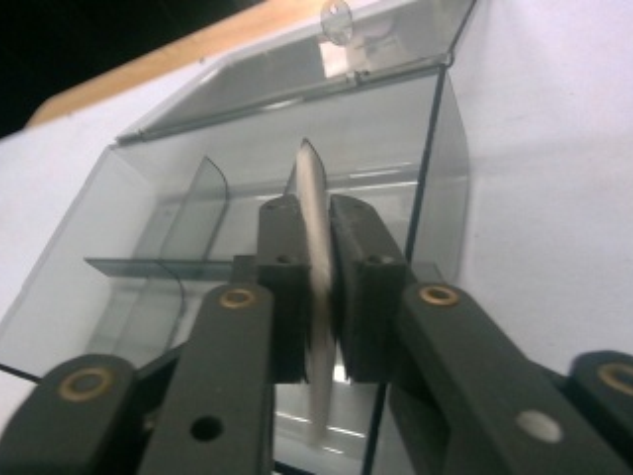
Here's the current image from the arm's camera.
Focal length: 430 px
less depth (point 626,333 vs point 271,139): Point 626,333.
